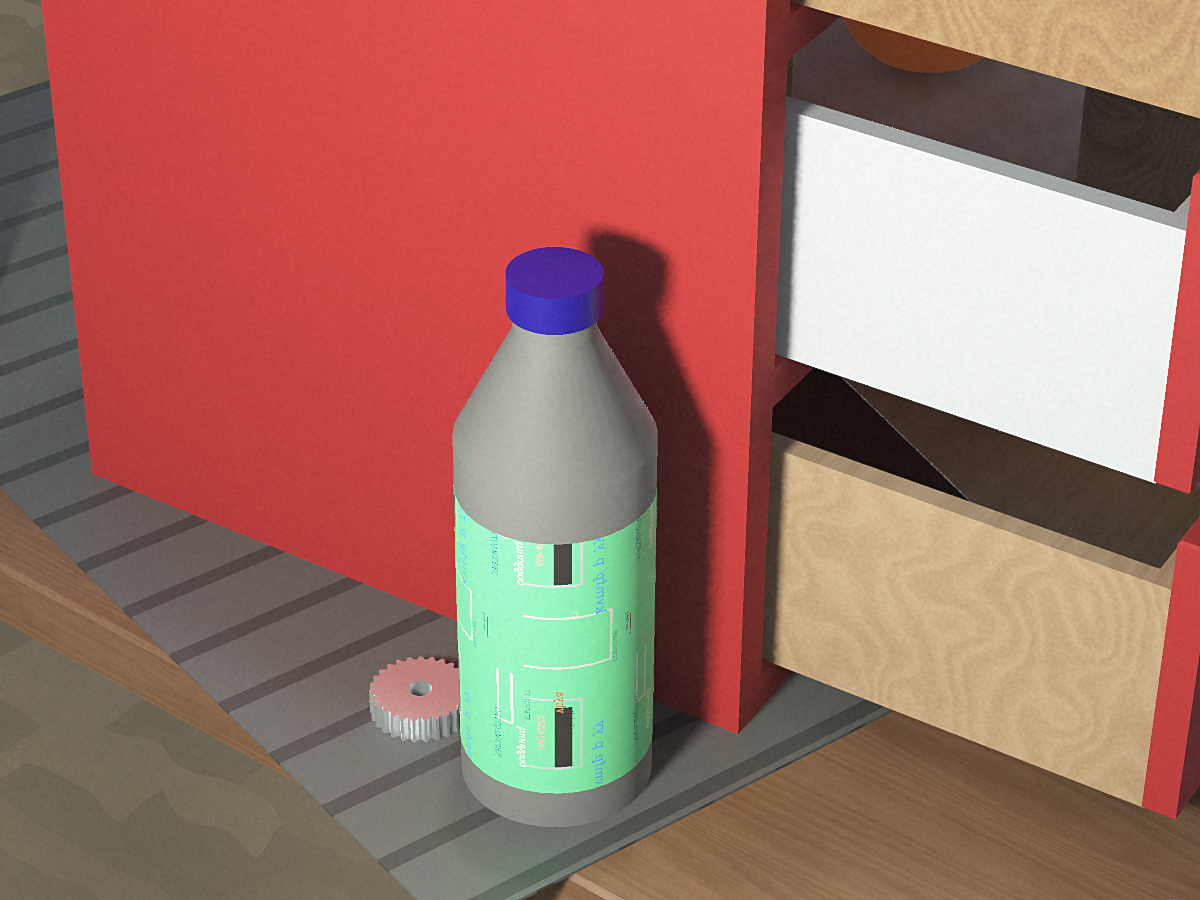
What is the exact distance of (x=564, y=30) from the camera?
0.978 meters

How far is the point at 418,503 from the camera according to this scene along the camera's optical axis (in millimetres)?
1123

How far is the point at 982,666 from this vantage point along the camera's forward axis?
1.048 metres

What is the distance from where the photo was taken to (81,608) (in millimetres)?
1151

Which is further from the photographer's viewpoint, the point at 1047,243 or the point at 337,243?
the point at 337,243

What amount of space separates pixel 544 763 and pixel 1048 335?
219 mm

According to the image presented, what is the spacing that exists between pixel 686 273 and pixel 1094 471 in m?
0.255

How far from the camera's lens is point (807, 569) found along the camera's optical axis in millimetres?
1070

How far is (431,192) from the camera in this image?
3.423 ft

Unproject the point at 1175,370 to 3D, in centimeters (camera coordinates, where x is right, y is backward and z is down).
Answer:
(17.1, -94.4, -2.4)

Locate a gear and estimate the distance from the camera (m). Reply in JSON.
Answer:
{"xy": [416, 699], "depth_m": 1.092}

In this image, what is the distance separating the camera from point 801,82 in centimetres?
117.3

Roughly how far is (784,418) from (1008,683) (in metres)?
0.192

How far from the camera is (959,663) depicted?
1.053 m

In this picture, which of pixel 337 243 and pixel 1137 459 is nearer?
pixel 1137 459

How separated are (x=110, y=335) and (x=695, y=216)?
0.920 ft

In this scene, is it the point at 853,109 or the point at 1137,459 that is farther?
the point at 853,109

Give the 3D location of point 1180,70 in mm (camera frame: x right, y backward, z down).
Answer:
(164, -894, -107)
